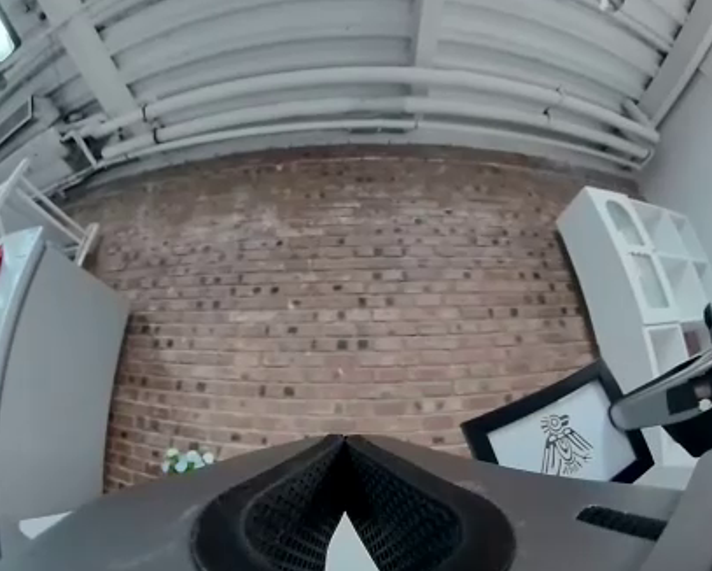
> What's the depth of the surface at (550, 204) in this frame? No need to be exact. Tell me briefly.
The depth is 4 feet.
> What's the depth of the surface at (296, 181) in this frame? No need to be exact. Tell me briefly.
The depth is 4 feet.
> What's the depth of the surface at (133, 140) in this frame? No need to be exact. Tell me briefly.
The depth is 4 feet.
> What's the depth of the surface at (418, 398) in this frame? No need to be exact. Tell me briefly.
The depth is 3 feet.
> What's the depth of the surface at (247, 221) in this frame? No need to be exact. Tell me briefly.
The depth is 4 feet.
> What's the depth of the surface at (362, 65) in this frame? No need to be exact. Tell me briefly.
The depth is 4 feet.
